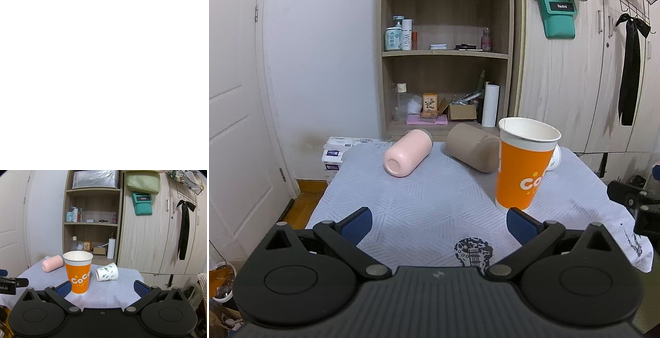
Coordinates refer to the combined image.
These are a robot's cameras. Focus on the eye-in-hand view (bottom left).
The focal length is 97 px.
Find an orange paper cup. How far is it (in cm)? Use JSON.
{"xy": [79, 273], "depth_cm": 26.3}
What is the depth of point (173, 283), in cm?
79.2
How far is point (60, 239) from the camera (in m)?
1.170
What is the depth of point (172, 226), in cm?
60.1
